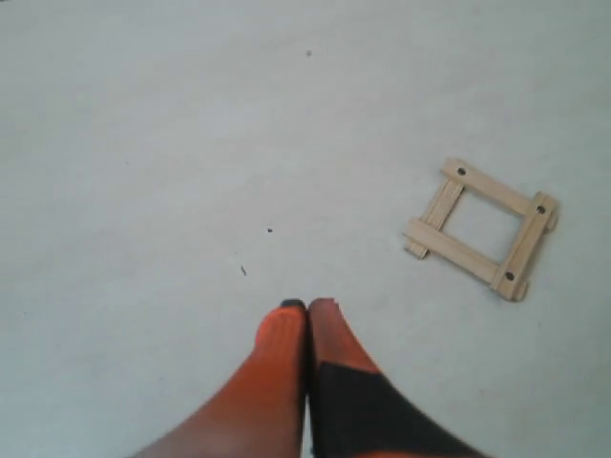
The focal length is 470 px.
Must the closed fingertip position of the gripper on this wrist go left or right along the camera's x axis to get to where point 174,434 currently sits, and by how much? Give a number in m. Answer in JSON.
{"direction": "left", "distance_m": 0.019}

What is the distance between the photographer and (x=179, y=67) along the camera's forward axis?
1.668 feet

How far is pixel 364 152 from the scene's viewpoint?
0.466 meters

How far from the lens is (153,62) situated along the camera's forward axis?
510 mm

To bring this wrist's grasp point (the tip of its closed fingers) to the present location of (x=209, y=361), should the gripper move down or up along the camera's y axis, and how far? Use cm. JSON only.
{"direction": "down", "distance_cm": 8.7}

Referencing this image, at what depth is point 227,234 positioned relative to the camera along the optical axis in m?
0.418

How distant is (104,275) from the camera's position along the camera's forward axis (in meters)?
0.397

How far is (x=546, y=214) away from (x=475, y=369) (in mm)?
155

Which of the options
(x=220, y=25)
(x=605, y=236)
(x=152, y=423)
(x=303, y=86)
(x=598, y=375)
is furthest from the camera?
(x=220, y=25)

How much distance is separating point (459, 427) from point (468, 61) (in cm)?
37.8

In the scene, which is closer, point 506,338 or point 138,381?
point 138,381

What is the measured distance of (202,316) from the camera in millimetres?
383

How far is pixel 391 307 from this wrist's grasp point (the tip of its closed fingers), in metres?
0.286

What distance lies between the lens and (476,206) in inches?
17.14

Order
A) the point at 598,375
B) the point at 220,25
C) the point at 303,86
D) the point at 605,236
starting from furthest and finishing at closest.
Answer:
the point at 220,25 > the point at 303,86 > the point at 605,236 > the point at 598,375

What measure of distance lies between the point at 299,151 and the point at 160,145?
135mm

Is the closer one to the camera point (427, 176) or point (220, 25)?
point (427, 176)

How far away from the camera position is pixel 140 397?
353mm

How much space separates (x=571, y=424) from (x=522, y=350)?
0.059 meters

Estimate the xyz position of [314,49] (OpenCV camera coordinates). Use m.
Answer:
(0.012, -0.178, 0.529)

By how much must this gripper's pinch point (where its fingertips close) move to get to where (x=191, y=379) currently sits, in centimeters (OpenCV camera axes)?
(-8.7, 9.9, 24.0)

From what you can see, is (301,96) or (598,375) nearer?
(598,375)

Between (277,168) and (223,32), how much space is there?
0.625ft

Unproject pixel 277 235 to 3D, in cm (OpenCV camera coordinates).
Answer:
(-2.4, 2.4, 42.0)

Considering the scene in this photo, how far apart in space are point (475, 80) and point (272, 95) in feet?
0.728

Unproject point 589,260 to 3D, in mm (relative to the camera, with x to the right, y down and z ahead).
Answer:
(252, 46, 419)

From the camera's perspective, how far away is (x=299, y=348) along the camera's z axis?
0.092 meters
